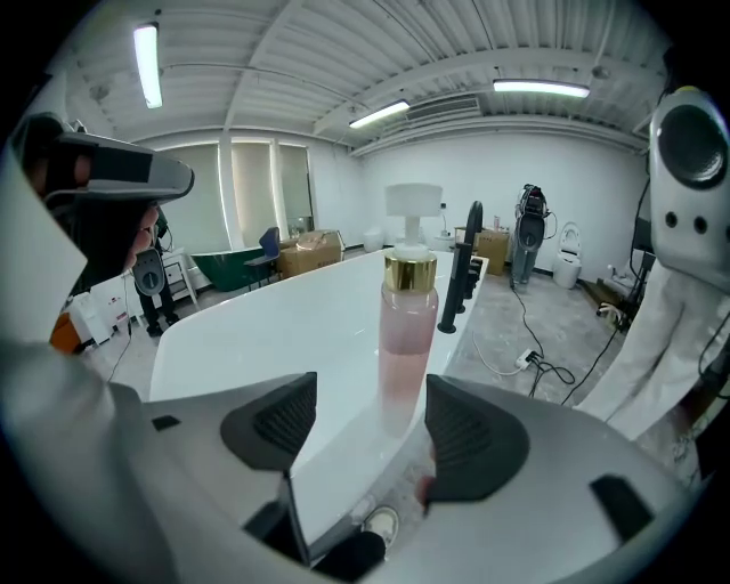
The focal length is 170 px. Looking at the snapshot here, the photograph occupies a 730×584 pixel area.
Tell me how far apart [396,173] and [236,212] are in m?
3.614

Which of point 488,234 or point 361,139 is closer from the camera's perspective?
point 488,234

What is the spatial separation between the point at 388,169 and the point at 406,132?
110.3 centimetres

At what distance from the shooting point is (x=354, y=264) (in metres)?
1.041

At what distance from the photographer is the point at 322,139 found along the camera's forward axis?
3265 millimetres

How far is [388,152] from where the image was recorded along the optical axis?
11.747 feet

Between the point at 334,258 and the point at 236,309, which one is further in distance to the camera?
the point at 334,258

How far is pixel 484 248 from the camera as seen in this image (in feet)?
7.857

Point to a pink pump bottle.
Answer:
(407, 325)

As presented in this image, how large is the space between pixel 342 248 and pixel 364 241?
1689 mm

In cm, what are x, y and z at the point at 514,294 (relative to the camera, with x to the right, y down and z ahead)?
(184.1, 3.5, 178.9)

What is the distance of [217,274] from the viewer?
2.126 m

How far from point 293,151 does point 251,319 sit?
4264 mm

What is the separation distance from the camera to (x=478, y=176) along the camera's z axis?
103.97 inches

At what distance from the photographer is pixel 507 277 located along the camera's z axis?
2.319m

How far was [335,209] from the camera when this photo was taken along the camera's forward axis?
4.129m

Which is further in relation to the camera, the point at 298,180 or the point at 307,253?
the point at 298,180

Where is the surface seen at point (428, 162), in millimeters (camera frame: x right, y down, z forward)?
(1300, -2832, 3134)
